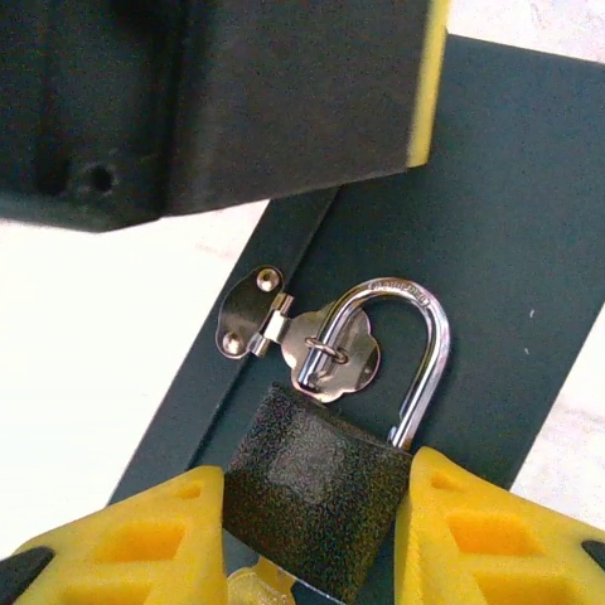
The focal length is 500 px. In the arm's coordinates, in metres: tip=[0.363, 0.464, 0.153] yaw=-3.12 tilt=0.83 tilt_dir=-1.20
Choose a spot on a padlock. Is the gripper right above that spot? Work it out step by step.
Padlock: pixel (316, 498)
Going straight down, the gripper lands at: (312, 490)
Offset right in the picture ≈ 0.003 m
Offset up in the picture ≈ -0.001 m
Picture right, in the arm's axes = (cos(yaw), sin(yaw)) = (cos(-3.12), sin(-3.12)) = (-1.000, -0.022)
Picture up, in the arm's axes = (-sin(yaw), cos(yaw)) = (0.022, -1.000)
Move = offset right * picture right + offset up * picture up = 0.003 * (-1.000, -0.022) + (-0.001) * (0.022, -1.000) = (-0.003, 0.001) m
Goal = tip + move = (0.363, 0.464) + (-0.003, 0.001) = (0.360, 0.465) m
Distance to move = sqrt((-0.003)^2 + 0.001^2) = 0.003 m
Lined up (within 0.02 m)? 0.003 < 0.02, so yes
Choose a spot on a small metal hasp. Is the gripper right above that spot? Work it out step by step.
Small metal hasp: pixel (266, 322)
Going straight down, the gripper lands at: (312, 490)
Offset right in the picture ≈ -0.012 m
Offset up in the picture ≈ 0.035 m
Picture right, in the arm's axes = (cos(yaw), sin(yaw)) = (cos(-3.12), sin(-3.12)) = (-1.000, -0.022)
Picture up, in the arm's axes = (-sin(yaw), cos(yaw)) = (0.022, -1.000)
Move = offset right * picture right + offset up * picture up = -0.012 * (-1.000, -0.022) + 0.035 * (0.022, -1.000) = (0.013, -0.035) m
Goal = tip + move = (0.363, 0.464) + (0.013, -0.035) = (0.376, 0.429) m
Distance to move = sqrt(0.013^2 + (-0.035)^2) = 0.037 m
Lined up (within 0.02 m)? 0.037 >= 0.02, so no
